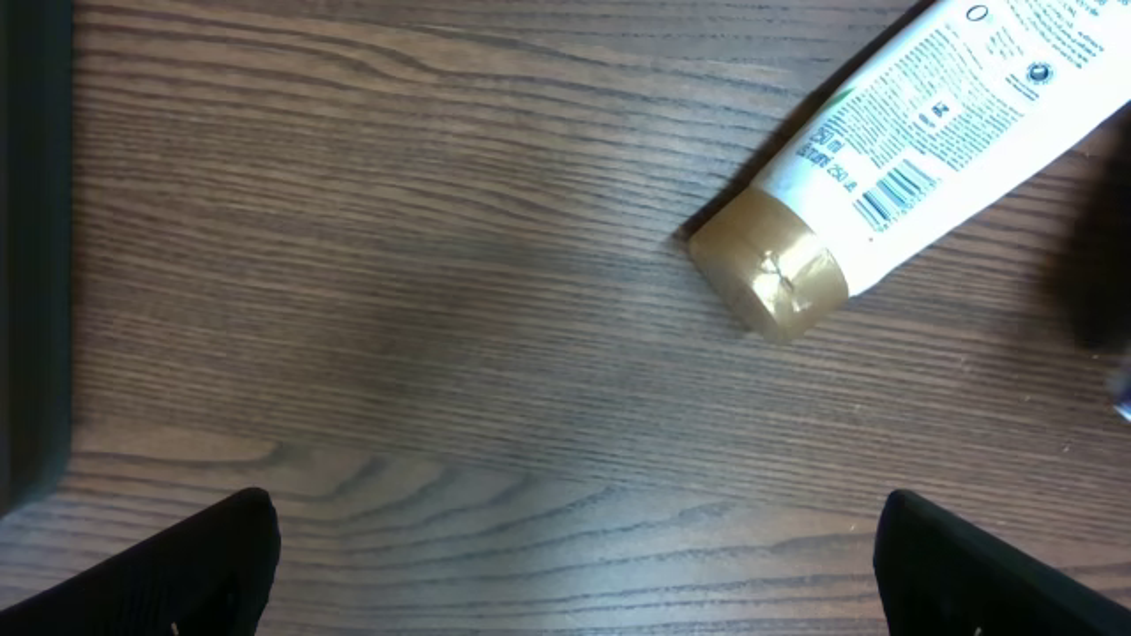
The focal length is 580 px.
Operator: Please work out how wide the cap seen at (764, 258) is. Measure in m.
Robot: 0.045
